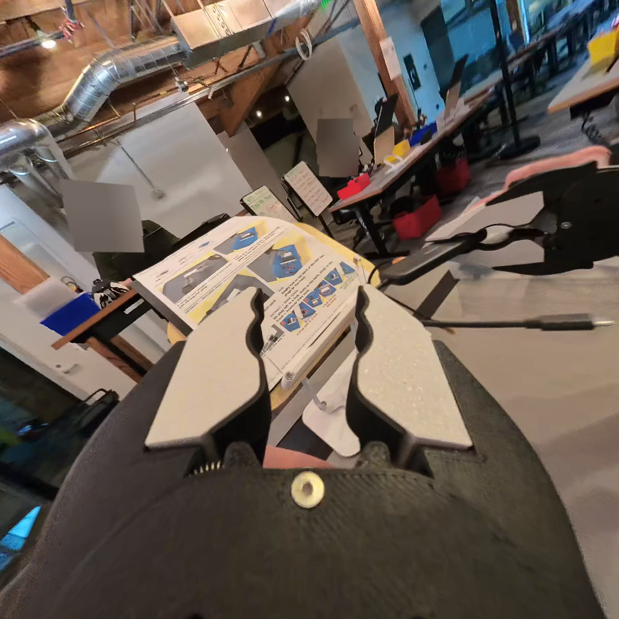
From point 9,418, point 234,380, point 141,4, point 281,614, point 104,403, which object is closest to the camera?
point 281,614

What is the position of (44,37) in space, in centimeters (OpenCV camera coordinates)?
(-197.1, -202.2, 192.8)

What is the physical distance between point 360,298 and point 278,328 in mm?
309

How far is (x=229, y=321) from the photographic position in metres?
0.100

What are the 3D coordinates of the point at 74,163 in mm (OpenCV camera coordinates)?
(-3036, -1886, 3357)

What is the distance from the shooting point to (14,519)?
2724mm

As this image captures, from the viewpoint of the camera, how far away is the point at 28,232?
2787mm

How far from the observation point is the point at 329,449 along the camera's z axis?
0.450 meters

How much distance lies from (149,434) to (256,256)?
44.9 cm

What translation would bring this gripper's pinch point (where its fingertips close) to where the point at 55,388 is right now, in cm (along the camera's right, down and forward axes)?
(-377.8, 119.0, 372.6)

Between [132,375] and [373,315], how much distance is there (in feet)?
8.416

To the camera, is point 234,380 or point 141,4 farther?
point 141,4

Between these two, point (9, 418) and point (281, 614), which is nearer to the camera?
point (281, 614)

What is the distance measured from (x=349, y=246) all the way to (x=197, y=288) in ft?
11.629

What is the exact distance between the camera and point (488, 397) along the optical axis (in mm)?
70

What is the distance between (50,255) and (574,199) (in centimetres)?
414.4

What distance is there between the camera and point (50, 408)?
4.063 m

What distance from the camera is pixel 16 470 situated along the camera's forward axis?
3.728 ft

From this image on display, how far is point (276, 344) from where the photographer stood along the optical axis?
40.5cm

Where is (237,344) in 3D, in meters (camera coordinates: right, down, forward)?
(-0.025, 0.012, 0.089)

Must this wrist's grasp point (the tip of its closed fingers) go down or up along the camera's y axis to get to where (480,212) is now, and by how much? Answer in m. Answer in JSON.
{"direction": "up", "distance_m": 0.083}

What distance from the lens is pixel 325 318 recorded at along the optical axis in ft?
1.391

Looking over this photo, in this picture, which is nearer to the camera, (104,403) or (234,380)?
(234,380)

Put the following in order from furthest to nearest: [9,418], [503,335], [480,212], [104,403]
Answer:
[9,418]
[104,403]
[503,335]
[480,212]

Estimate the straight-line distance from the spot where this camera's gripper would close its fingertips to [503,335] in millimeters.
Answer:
438

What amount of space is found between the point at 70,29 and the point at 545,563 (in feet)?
10.966

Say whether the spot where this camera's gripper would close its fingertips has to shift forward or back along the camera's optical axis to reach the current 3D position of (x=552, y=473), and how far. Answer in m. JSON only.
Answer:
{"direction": "forward", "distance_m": 0.135}
